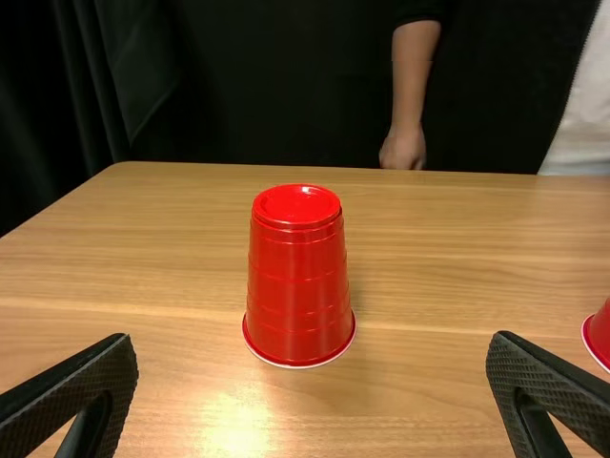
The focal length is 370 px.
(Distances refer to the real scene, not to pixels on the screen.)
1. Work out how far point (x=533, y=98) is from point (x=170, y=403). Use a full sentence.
The actual distance between point (x=533, y=98) and point (x=170, y=403) is close to 64.8 cm.
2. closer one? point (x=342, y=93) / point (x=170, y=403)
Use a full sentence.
Out of point (x=342, y=93) and point (x=170, y=403), closest to the camera is point (x=170, y=403).
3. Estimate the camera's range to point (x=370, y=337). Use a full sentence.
Along the camera's viewing axis, point (x=370, y=337) is 29.9 cm out.
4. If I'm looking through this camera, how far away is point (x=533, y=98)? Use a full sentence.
In this image, the depth of point (x=533, y=98) is roughly 58.6 cm.
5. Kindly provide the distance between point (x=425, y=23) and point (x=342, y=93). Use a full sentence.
A straight line from point (x=425, y=23) to point (x=342, y=93) would be 17.6 cm long.
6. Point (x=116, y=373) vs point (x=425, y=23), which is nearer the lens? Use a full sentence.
Of point (x=116, y=373) and point (x=425, y=23), the shallower in depth is point (x=116, y=373).
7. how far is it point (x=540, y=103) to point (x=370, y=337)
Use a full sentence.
Taking depth into account, point (x=540, y=103) and point (x=370, y=337) are 51.6 cm apart.
